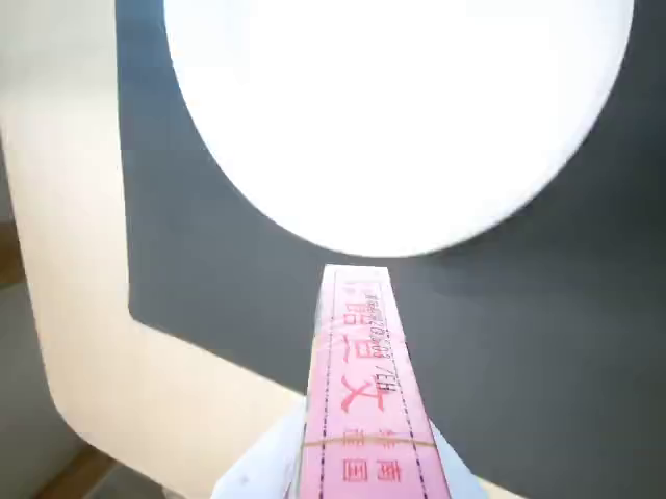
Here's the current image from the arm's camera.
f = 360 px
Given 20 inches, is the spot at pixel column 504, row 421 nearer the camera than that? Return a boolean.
True

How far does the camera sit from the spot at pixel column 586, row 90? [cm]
12.7 centimetres.

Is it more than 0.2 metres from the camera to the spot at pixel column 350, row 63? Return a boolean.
False

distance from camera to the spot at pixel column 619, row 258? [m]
Somewhere near 0.147 metres.

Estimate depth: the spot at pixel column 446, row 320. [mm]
It's about 183 millimetres away.

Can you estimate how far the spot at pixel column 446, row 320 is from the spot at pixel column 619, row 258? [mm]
About 73 millimetres apart.

